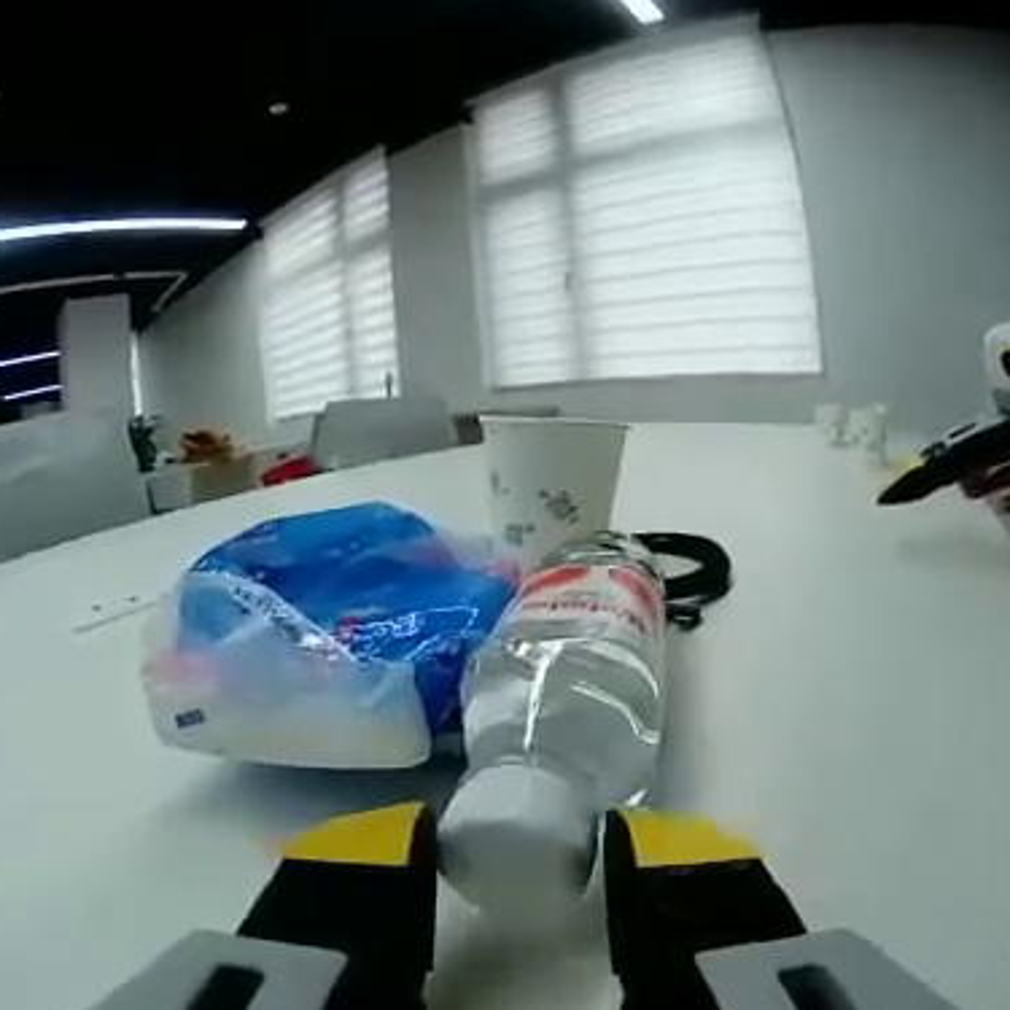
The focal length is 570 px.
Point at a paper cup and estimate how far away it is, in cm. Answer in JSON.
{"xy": [553, 467], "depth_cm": 25.9}
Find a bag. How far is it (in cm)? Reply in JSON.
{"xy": [313, 642], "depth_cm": 13.5}
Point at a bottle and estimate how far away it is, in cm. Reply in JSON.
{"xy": [564, 682], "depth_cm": 13.2}
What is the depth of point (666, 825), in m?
0.093
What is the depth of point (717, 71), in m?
1.824
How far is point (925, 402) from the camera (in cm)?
184.5
